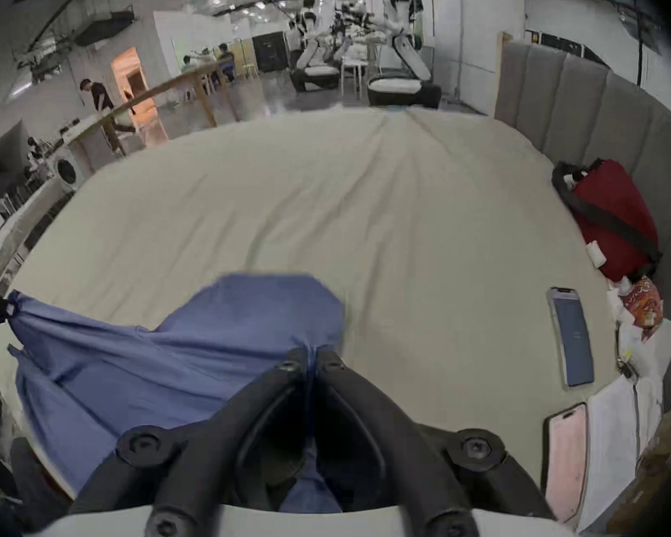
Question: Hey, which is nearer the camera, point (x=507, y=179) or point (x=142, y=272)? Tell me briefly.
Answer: Point (x=142, y=272) is closer to the camera.

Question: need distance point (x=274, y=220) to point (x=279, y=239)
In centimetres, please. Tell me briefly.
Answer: roughly 4.7 cm

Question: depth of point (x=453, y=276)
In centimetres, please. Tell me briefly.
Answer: Roughly 27.7 cm from the viewpoint.

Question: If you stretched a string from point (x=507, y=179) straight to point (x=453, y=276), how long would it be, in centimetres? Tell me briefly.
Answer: It's about 33.3 cm.

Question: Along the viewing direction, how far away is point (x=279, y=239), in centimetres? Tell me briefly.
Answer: Close to 32.8 cm.

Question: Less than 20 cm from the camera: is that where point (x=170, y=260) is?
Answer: No.

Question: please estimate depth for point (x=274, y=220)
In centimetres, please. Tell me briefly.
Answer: Approximately 35.5 cm.

